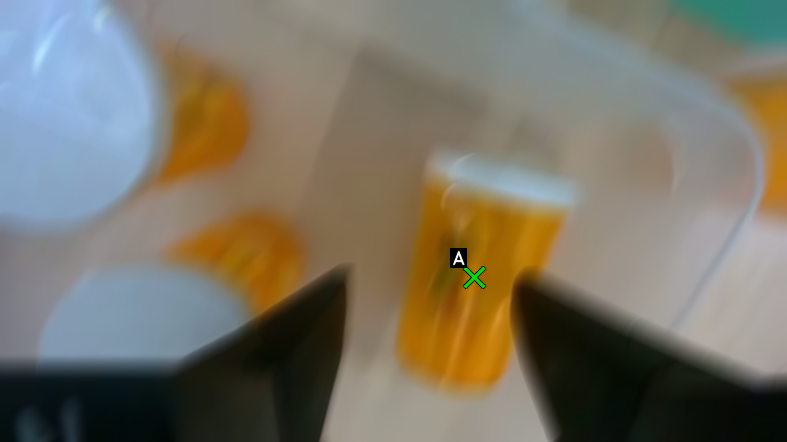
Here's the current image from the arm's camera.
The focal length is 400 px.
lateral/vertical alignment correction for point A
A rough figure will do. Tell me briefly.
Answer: Go 11 mm right and 4 mm up.
